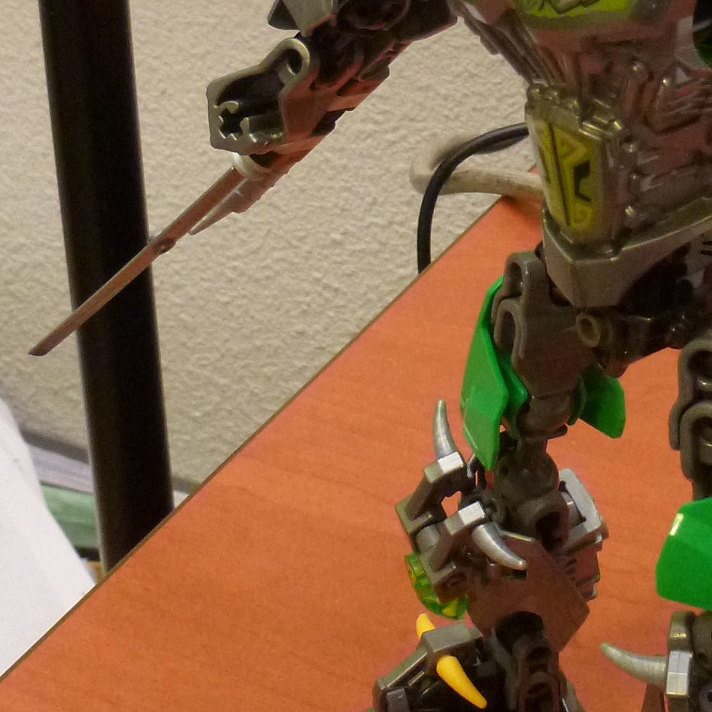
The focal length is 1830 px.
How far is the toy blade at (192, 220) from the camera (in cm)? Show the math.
Opposite edges: (41, 356), (261, 157)
True span ≈ 5.6 cm
Span in the image = √((261 - 41)² + (356 - 157)²) = 297 px
Depth = focal length × true span / span in the image = 1830 × 5.6 / 297 = 34.5 cm
